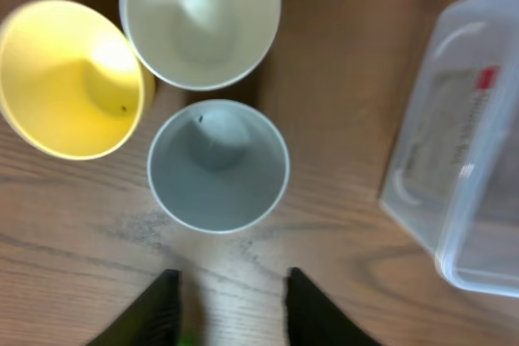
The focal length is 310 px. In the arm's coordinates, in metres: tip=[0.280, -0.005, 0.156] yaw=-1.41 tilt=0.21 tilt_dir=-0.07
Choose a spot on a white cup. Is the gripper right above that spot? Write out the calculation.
White cup: pixel (199, 38)
Spot straight below the gripper: (213, 164)
Error right in the picture ≈ -0.011 m
Error up in the picture ≈ 0.096 m
Picture right, in the arm's axes = (cos(yaw), sin(yaw)) = (cos(-1.41), sin(-1.41)) = (0.160, -0.987)
Picture up, in the arm's axes = (-sin(yaw), cos(yaw)) = (0.987, 0.160)
Move = error right × picture right + error up × picture up = -0.011 × (0.160, -0.987) + 0.096 × (0.987, 0.160) = (0.093, 0.026) m
New position = tip + move = (0.280, -0.005) + (0.093, 0.026) = (0.373, 0.021) m
Length of the move = √(0.093² + 0.026²) = 0.097 m
Lined up (within 0.02 m)? 0.097 ≥ 0.02, so no
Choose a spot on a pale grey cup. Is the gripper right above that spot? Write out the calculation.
Pale grey cup: pixel (218, 165)
Spot straight below the gripper: (213, 164)
Error right in the picture ≈ 0.004 m
Error up in the picture ≈ -0.001 m
Picture right, in the arm's axes = (cos(yaw), sin(yaw)) = (cos(-1.41), sin(-1.41)) = (0.160, -0.987)
Picture up, in the arm's axes = (-sin(yaw), cos(yaw)) = (0.987, 0.160)
Move = error right × picture right + error up × picture up = 0.004 × (0.160, -0.987) + (-0.001) × (0.987, 0.160) = (0.000, -0.004) m
New position = tip + move = (0.280, -0.005) + (0.000, -0.004) = (0.280, -0.009) m
Length of the move = √(0.000² + (-0.004)²) = 0.004 m
Lined up (within 0.02 m)? 0.004 < 0.02, so yes
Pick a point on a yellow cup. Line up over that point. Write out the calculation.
Yellow cup: pixel (64, 76)
Spot straight below the gripper: (213, 164)
Error right in the picture ≈ -0.102 m
Error up in the picture ≈ 0.067 m
Picture right, in the arm's axes = (cos(yaw), sin(yaw)) = (cos(-1.41), sin(-1.41)) = (0.160, -0.987)
Picture up, in the arm's axes = (-sin(yaw), cos(yaw)) = (0.987, 0.160)
Move = error right × picture right + error up × picture up = -0.102 × (0.160, -0.987) + 0.067 × (0.987, 0.160) = (0.050, 0.111) m
New position = tip + move = (0.280, -0.005) + (0.050, 0.111) = (0.330, 0.106) m
Length of the move = √(0.050² + 0.111²) = 0.122 m
Lined up to begin with (within 0.02 m)? 0.122 ≥ 0.02, so no
